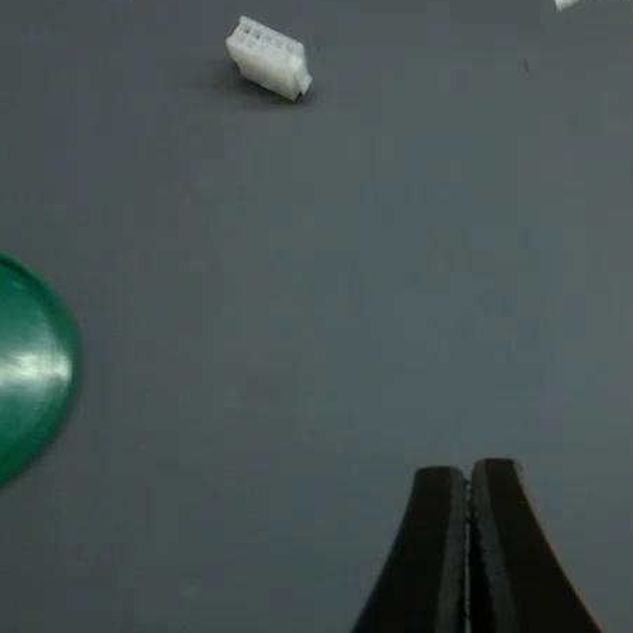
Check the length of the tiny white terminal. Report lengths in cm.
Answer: Approx. 3.2 centimeters
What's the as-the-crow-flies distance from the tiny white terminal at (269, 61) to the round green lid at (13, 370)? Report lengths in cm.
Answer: Approx. 13.5 centimeters
